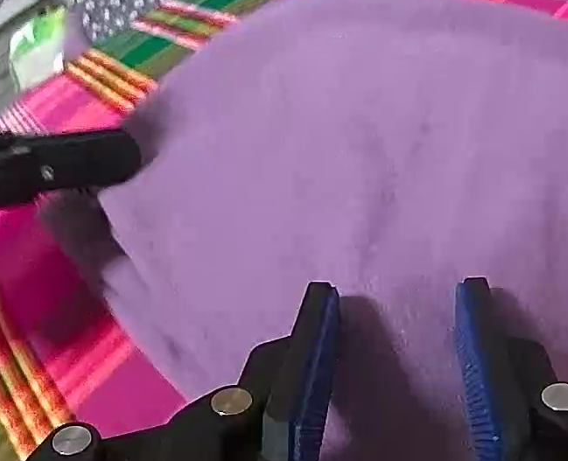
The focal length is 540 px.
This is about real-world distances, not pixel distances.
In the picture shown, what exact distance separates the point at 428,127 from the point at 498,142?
23 mm

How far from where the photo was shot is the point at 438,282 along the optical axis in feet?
0.422

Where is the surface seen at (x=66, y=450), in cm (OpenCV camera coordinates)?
(-3.5, 3.4, 7.5)

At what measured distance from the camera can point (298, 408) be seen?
0.084 metres

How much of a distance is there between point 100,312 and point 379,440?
0.449 feet

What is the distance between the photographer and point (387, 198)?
149 millimetres

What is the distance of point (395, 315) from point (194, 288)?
64mm

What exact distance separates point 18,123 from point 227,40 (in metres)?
0.203

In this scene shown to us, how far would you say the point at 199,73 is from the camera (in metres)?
0.235

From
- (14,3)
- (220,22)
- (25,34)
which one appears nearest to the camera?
(220,22)

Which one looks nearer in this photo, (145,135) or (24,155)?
(24,155)

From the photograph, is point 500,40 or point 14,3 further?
point 14,3

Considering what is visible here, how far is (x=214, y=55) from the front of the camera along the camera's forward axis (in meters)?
0.238

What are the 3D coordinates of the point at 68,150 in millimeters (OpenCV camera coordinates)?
(-84, -28, 196)

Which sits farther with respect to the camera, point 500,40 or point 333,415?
point 500,40

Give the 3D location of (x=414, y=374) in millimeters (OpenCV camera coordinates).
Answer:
(29, 34, 120)

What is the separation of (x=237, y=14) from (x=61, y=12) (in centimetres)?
49.9

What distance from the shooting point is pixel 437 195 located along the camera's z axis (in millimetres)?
144

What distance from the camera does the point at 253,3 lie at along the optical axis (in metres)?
0.362

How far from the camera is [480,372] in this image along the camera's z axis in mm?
87

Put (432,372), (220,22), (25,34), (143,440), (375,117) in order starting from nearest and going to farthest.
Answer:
(143,440) < (432,372) < (375,117) < (220,22) < (25,34)

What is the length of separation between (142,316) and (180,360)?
27mm

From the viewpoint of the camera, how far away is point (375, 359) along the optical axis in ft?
0.408
